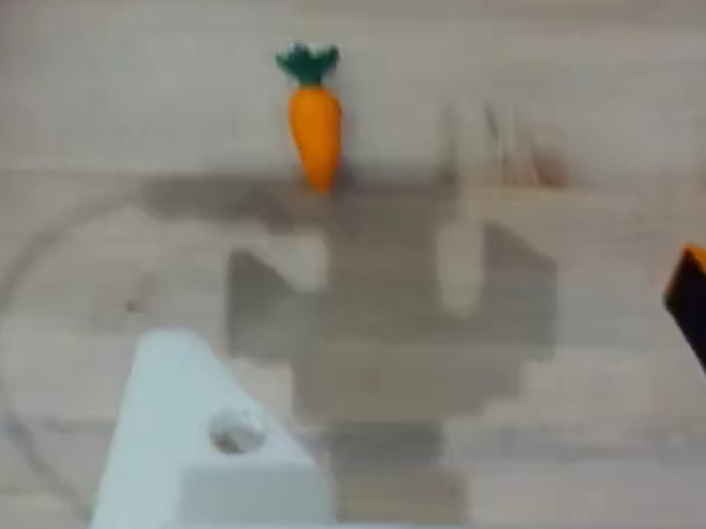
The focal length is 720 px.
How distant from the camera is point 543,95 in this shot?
43.3 centimetres

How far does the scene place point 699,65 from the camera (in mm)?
442

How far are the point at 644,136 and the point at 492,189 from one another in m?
0.098

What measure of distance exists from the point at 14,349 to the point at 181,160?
0.143 metres

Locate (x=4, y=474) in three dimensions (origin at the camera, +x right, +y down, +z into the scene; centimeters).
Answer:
(-19.6, 11.8, 39.5)

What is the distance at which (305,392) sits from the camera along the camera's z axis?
0.412 m

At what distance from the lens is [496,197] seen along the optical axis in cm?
42.8

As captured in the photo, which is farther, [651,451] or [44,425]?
[651,451]

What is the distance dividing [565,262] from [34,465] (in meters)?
0.328

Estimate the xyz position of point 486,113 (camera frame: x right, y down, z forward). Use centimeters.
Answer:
(7.9, -9.0, 43.0)

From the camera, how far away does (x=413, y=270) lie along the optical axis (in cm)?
42.1

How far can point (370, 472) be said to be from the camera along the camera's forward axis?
41.2cm

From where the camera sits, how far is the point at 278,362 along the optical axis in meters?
0.411

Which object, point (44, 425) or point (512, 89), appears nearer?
point (44, 425)

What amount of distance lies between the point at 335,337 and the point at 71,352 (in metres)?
0.150

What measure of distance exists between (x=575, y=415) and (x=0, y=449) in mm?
331

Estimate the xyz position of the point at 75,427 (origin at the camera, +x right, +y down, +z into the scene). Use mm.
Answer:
(-157, 93, 399)

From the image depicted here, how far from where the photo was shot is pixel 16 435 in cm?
39.6

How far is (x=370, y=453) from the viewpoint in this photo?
413 millimetres

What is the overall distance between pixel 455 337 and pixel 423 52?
16.9 centimetres
